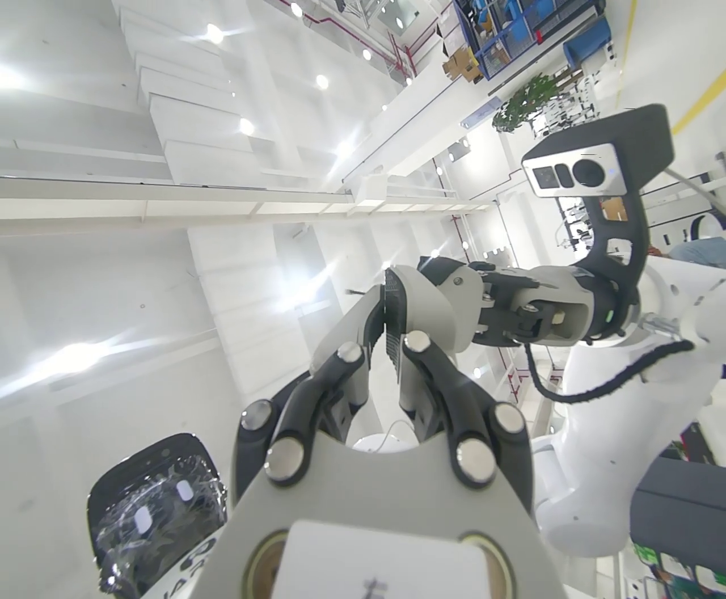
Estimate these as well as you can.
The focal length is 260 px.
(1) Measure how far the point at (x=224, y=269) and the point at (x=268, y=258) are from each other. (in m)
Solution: The distance is about 0.73 m.
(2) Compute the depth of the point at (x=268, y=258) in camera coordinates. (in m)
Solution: About 4.69 m.
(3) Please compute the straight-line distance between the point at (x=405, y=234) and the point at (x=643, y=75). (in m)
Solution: They're about 4.89 m apart.
